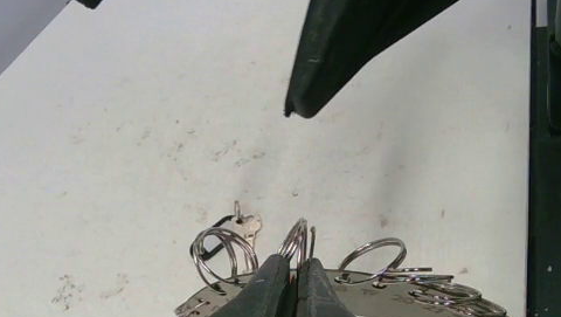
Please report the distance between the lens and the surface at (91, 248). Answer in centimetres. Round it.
44 centimetres

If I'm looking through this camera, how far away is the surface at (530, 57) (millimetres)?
440 millimetres

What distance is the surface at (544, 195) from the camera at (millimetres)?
337 millimetres

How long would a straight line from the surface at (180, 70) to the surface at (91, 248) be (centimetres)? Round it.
25 centimetres

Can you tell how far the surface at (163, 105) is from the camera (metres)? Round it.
0.57 metres

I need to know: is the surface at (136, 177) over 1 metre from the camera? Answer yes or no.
no

